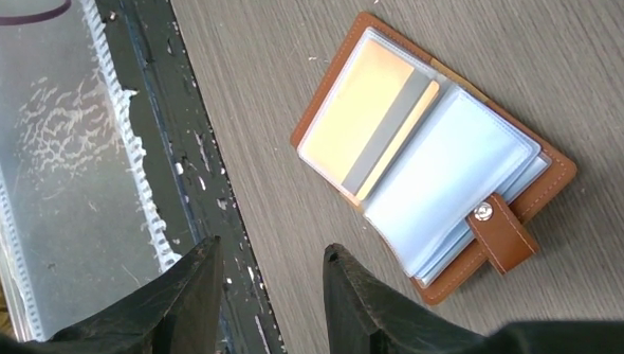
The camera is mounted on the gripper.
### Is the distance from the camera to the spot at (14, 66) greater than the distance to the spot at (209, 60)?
yep

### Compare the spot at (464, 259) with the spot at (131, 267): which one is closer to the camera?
the spot at (464, 259)

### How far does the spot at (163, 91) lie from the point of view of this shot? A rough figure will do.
around 424 mm

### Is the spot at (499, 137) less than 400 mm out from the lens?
yep

